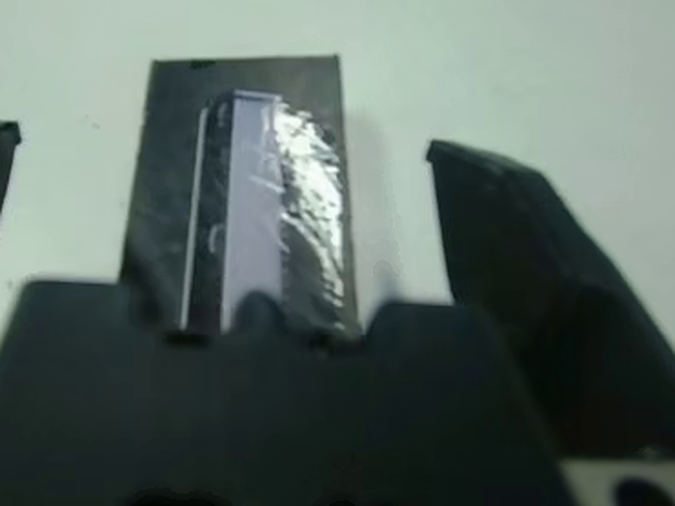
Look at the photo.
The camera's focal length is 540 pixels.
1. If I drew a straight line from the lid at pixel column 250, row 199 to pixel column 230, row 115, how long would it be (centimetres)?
Around 2.5 centimeters.
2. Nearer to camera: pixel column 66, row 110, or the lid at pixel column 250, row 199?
The lid at pixel column 250, row 199.
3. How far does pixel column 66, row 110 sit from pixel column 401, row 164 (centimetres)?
About 10.9 centimeters.
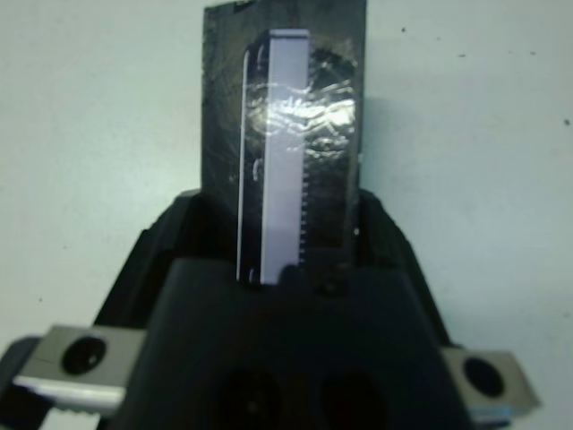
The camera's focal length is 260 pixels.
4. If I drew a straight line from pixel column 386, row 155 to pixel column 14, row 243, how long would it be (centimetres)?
Around 28.4 centimeters.
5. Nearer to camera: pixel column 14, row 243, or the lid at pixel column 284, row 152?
The lid at pixel column 284, row 152.
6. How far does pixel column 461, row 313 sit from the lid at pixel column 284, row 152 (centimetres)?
About 15.2 centimeters.
